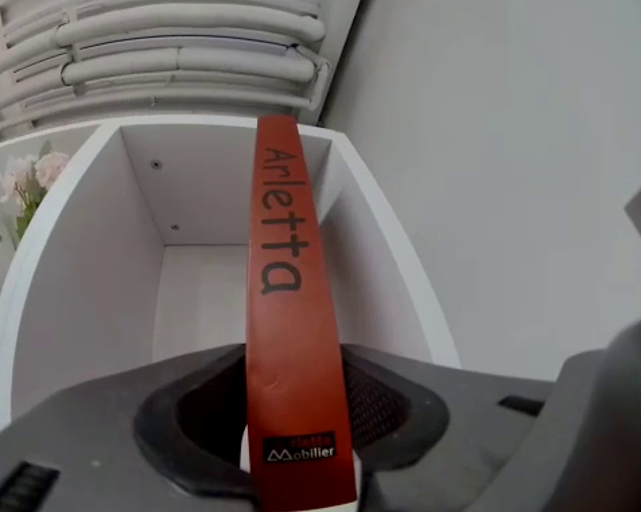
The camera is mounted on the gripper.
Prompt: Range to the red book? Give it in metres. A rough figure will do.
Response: 0.09 m

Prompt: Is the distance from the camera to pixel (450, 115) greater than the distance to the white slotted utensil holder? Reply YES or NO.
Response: white slotted utensil holder not found

